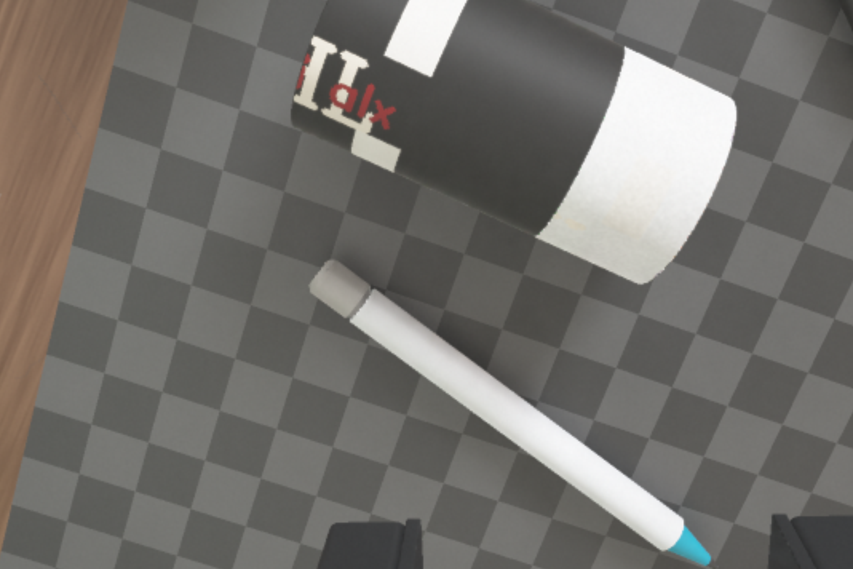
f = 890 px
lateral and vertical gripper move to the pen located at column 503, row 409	Left: 1.4 cm and up: 0.9 cm.
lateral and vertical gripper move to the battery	Left: 1.3 cm and up: 6.7 cm.
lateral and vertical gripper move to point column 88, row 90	Left: 8.8 cm and up: 6.6 cm.
